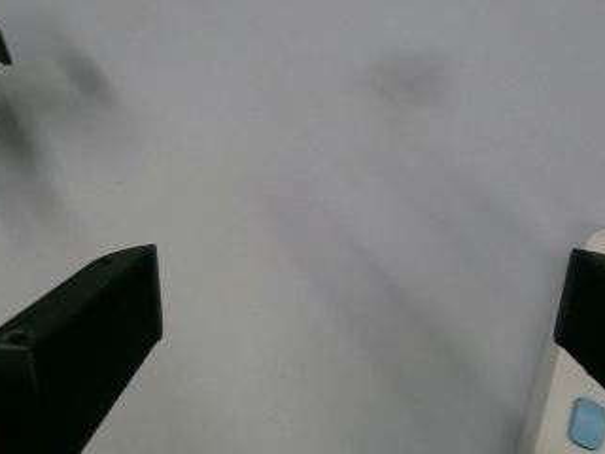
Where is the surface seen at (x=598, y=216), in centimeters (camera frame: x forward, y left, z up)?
(22.0, -16.3, 0.6)

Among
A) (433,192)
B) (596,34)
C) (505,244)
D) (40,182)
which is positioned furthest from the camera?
(40,182)

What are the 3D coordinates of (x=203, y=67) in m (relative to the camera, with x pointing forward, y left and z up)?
(0.336, 0.080, 0.130)

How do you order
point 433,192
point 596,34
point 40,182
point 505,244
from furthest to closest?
1. point 40,182
2. point 596,34
3. point 433,192
4. point 505,244

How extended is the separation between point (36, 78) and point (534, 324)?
43.3cm

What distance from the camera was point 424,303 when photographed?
22.1 centimetres

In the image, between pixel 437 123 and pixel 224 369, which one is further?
pixel 437 123

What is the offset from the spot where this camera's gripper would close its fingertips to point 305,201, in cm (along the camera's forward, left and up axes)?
(15.1, 1.0, 2.3)

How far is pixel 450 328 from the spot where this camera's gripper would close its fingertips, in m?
0.13

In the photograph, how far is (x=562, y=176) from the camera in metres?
0.23

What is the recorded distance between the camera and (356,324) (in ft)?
0.73

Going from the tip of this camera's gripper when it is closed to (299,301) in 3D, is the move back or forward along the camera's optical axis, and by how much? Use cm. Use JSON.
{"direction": "forward", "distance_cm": 12.4}

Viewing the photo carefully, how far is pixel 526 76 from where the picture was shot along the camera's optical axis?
0.27 m

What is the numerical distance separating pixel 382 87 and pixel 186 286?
18.9 cm

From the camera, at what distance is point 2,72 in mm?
386

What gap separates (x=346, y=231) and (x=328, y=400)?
0.10 m

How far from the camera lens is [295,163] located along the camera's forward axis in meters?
0.28

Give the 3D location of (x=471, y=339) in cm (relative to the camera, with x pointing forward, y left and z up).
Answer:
(20.8, -8.7, -5.8)

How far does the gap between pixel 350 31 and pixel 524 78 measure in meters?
0.13

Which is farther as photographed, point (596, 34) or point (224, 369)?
point (596, 34)

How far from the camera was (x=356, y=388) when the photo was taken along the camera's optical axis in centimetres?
21.0

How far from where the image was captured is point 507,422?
0.19 meters

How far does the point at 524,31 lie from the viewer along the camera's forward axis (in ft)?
0.93

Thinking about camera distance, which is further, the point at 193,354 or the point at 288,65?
the point at 288,65

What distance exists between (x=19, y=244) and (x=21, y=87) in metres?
0.16

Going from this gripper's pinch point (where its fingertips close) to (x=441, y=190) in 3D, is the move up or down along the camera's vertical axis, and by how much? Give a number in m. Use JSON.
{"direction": "up", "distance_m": 0.029}

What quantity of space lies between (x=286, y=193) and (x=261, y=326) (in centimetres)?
8.6
